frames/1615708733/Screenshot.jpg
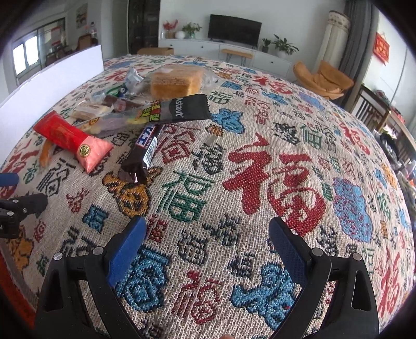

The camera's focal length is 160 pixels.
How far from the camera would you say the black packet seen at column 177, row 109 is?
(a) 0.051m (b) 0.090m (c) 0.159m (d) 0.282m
(c)
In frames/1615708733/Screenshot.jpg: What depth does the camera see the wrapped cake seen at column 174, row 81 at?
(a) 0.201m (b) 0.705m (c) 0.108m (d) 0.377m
(a)
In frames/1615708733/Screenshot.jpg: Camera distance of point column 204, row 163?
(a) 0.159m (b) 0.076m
(a)
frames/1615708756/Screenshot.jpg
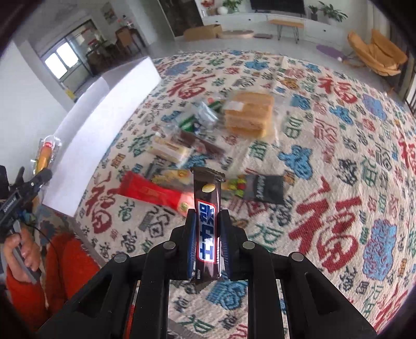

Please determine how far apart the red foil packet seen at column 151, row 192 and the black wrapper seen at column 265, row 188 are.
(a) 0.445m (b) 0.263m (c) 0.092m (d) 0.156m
(d)
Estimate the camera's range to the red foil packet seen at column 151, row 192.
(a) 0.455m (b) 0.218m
(b)
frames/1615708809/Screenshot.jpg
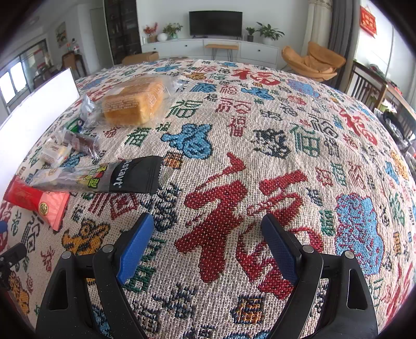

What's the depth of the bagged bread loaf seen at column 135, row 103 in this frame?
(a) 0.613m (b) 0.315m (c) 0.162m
(c)
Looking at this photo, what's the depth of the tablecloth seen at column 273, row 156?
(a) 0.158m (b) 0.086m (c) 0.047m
(a)
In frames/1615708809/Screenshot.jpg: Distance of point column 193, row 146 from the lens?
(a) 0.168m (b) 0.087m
(a)
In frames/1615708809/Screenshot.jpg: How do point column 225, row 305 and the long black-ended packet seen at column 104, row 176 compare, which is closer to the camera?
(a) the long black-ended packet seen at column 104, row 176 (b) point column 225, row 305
(b)
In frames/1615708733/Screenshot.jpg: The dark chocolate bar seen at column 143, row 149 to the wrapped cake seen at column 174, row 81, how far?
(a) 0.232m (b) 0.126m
(b)
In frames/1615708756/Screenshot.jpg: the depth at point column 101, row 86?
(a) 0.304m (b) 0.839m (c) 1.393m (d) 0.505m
(d)
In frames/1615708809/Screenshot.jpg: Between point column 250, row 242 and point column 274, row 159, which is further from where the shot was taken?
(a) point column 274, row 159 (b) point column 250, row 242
(a)
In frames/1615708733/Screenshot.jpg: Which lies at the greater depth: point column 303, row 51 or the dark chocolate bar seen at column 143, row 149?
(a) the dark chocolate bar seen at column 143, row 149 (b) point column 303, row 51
(b)
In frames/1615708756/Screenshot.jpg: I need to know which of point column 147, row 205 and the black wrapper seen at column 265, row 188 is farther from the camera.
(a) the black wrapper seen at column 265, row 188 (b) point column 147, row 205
(b)
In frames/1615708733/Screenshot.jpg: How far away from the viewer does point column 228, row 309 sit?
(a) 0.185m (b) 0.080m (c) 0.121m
(b)
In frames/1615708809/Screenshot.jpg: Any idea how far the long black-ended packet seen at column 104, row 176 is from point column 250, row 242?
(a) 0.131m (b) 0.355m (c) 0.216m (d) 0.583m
(a)
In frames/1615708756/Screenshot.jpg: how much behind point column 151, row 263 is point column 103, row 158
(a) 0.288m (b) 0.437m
(a)
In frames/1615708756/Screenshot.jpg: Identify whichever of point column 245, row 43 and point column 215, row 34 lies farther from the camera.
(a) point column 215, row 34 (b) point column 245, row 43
(a)
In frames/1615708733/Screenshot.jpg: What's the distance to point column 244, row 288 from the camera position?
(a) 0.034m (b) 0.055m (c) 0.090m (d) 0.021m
(c)
